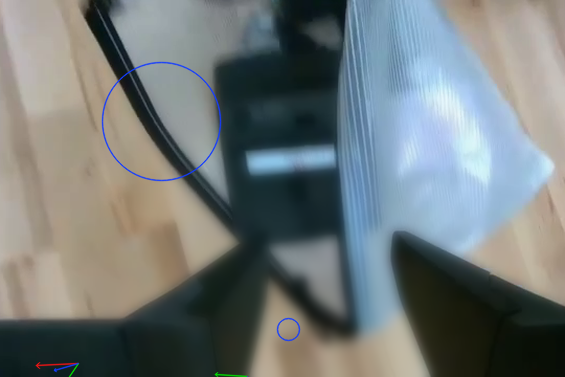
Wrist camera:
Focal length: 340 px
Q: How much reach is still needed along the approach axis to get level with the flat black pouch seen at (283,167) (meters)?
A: Something like 0.157 metres.
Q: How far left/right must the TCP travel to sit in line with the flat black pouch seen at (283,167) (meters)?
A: That's 0.026 metres left.
